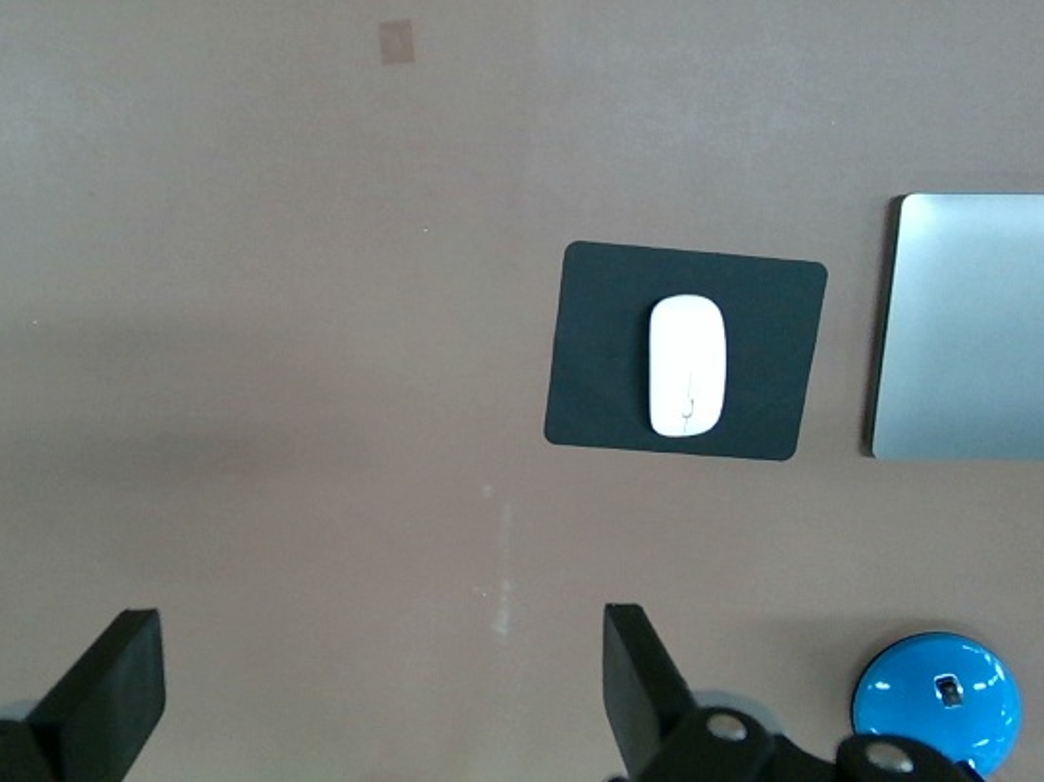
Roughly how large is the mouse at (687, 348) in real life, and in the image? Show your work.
Real span ~ 10.9 cm
Edges: (687, 295), (687, 436)
Span in the image = 436 - 295 = 141 px
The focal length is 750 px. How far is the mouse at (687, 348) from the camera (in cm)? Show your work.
Distance from the camera = focal length * real span / span in the image = 750 * 10.9 / 141 = 58.0 cm
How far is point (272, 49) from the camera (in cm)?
53.7
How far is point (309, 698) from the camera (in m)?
0.638
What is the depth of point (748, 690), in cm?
64.5
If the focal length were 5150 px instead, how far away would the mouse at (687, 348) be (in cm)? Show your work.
Distance from the camera = focal length * real span / span in the image = 5150 * 10.9 / 141 = 398.1 cm
